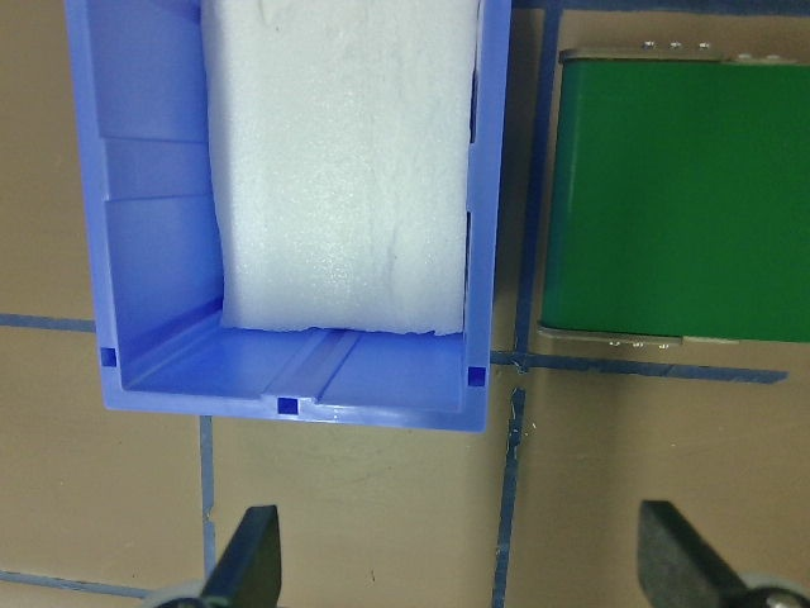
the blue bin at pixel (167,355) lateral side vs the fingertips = Left.
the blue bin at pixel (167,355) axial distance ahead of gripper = 19 cm.
